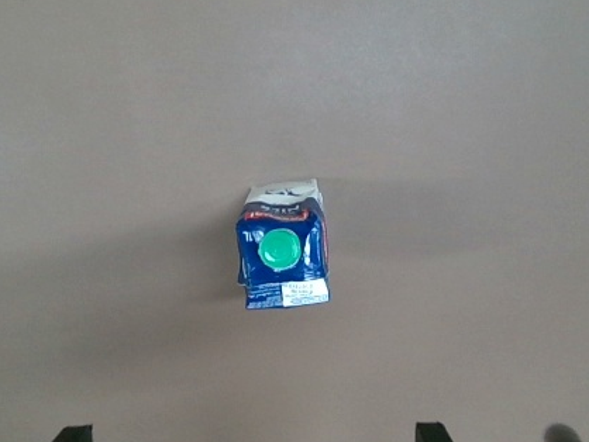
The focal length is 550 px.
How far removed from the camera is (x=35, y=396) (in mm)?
666

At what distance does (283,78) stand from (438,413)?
0.445 m

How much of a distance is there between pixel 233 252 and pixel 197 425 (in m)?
0.227

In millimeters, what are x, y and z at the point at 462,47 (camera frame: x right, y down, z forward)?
(184, -190, 601)

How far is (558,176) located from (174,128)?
44.0 centimetres

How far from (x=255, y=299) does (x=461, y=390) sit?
0.357 meters

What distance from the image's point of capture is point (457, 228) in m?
0.633

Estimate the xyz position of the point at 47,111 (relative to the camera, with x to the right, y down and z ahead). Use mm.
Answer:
(-278, -123, 612)

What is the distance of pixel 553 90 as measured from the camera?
0.608m

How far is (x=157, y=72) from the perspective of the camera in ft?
1.986

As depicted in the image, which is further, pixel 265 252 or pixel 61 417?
pixel 61 417

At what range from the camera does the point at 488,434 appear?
674 mm

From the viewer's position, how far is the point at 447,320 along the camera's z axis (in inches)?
25.60

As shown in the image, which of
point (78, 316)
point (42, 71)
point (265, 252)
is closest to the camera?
point (265, 252)

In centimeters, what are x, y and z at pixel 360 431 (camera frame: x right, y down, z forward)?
(8.2, 26.3, 67.3)

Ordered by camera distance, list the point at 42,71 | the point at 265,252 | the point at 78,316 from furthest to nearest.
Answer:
the point at 78,316, the point at 42,71, the point at 265,252

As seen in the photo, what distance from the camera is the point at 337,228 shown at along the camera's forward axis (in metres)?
0.633

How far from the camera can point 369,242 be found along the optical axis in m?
0.635

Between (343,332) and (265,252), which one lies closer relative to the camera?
(265,252)

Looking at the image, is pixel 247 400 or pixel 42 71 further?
pixel 247 400

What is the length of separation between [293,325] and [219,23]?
35.5 cm

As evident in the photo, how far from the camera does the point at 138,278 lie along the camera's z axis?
2.106 feet

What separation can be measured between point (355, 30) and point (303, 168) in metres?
0.160
